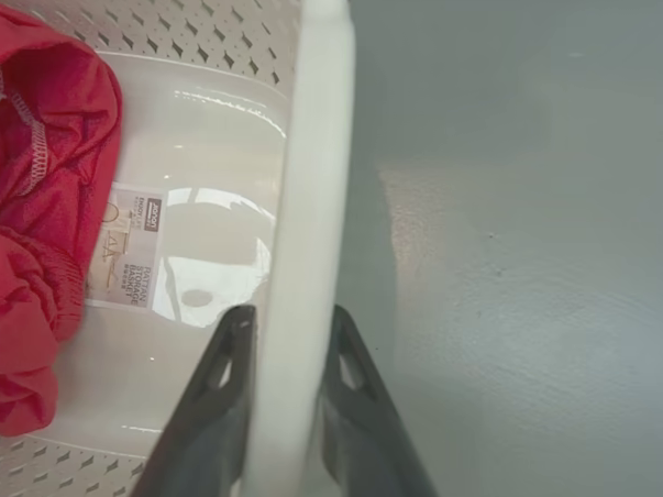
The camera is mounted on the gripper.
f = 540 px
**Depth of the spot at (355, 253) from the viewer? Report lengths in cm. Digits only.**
23.8

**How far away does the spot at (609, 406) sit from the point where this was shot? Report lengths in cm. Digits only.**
21.5

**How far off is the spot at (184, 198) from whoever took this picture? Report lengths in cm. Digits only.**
25.2

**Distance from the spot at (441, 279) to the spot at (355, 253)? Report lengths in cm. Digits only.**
3.8

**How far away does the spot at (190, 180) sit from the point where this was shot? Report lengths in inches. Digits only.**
9.9

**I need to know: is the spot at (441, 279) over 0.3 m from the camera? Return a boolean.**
false

